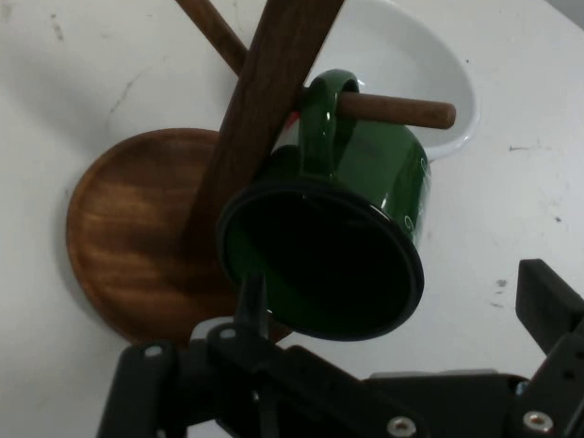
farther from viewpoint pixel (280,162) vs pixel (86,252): pixel (86,252)
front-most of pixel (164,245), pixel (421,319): pixel (164,245)
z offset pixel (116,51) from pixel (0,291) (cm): 10
